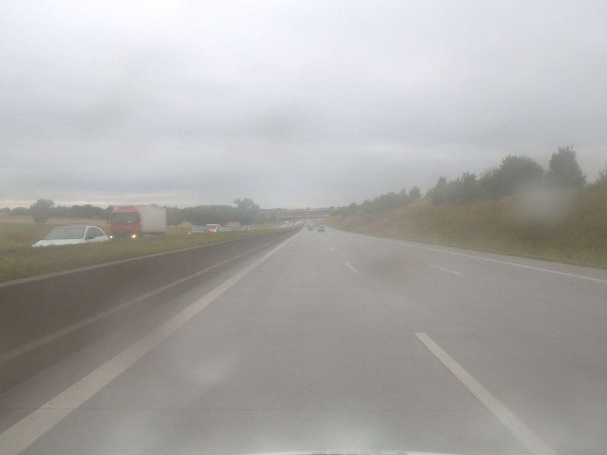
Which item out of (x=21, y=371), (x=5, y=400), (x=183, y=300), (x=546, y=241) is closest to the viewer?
(x=5, y=400)

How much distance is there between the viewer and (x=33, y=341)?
21.0 ft

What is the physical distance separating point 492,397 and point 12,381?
441cm

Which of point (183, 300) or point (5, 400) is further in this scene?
point (183, 300)

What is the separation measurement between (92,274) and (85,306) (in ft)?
1.61

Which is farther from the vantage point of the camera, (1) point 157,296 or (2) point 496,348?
(1) point 157,296

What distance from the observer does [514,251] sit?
116 feet

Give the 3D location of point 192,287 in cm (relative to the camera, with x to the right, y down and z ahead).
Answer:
(-259, 133, 1449)

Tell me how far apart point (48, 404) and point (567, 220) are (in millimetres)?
43438

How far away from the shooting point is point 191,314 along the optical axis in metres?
10.5

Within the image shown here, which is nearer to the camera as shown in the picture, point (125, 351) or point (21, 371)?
point (21, 371)

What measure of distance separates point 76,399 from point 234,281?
37.3 ft

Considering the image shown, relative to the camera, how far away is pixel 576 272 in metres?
21.3

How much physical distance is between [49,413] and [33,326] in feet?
5.21

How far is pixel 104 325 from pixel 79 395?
8.87 ft

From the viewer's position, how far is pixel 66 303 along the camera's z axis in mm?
7244

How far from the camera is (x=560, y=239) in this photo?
38524 mm

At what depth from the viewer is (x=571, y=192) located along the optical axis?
53034 millimetres

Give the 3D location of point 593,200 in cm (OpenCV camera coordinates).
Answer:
(2181, -196, 4534)

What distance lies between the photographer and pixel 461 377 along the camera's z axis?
6221 millimetres

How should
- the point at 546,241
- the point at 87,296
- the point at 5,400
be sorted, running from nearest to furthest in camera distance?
1. the point at 5,400
2. the point at 87,296
3. the point at 546,241

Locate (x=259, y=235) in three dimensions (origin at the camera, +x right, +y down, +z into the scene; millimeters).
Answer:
(-2610, 456, 36517)

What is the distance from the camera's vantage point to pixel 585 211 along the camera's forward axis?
43.3m
